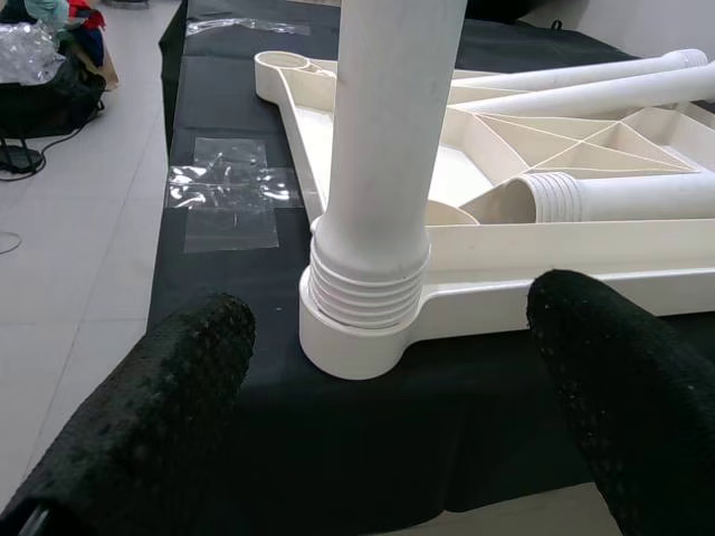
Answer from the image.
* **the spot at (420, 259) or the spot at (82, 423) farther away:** spot at (420, 259)
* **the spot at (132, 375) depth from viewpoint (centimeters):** 6.6
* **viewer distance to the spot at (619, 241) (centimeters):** 24.8
